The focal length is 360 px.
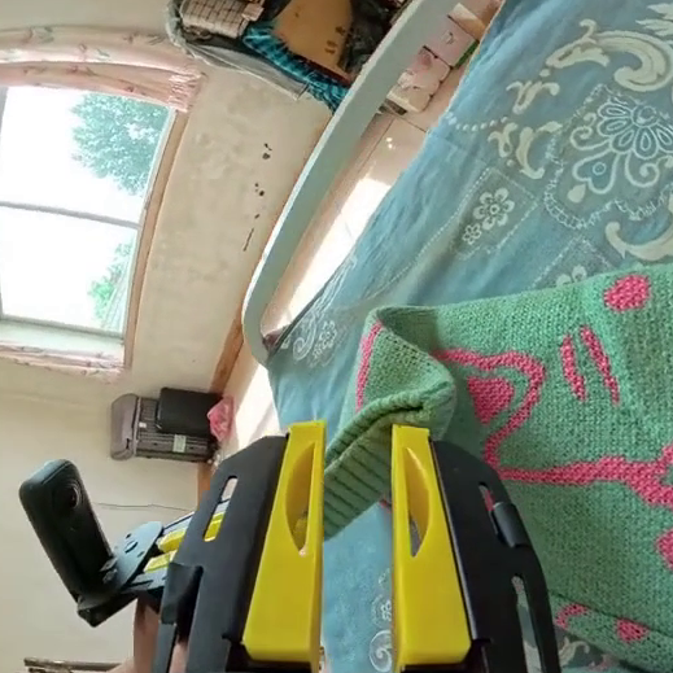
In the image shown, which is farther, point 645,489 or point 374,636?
point 374,636

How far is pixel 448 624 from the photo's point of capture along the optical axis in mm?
50

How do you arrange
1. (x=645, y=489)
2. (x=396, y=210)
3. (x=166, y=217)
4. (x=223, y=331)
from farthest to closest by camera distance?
1. (x=223, y=331)
2. (x=166, y=217)
3. (x=396, y=210)
4. (x=645, y=489)

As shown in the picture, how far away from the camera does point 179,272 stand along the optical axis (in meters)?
2.583

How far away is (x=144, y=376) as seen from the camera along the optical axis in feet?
10.274

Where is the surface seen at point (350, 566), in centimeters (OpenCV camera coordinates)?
(1.1, 20.0, 27.6)

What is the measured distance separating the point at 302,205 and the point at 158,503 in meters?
3.469

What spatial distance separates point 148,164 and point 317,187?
2.408 m

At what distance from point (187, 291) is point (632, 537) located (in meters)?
2.909

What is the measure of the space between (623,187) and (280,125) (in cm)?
225.1

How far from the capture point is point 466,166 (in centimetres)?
28.2

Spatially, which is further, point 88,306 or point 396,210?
point 88,306

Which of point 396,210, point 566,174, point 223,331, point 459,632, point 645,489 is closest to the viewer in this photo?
point 459,632

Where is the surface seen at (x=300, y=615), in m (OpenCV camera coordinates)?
(-0.008, 0.050, 0.053)

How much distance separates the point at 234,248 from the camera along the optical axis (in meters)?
2.551

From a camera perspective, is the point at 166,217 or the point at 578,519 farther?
the point at 166,217

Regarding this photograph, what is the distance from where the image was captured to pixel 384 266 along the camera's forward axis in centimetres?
35.0

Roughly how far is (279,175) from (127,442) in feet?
8.316

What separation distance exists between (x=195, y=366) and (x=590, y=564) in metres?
3.390

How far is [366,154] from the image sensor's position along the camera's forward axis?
1.904m

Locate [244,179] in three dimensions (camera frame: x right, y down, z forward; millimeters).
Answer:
(-574, -1008, 2224)

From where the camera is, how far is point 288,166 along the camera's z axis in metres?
2.220

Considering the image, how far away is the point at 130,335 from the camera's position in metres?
2.827
